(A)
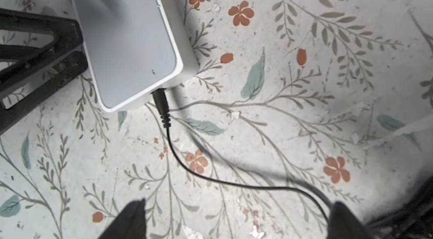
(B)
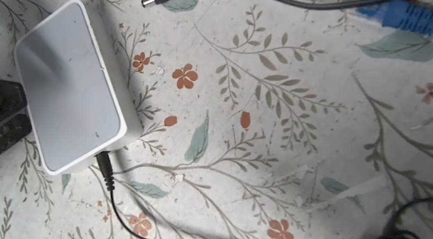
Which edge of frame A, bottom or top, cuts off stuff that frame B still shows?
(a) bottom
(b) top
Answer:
(b)
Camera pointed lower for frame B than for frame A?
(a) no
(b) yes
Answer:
(a)
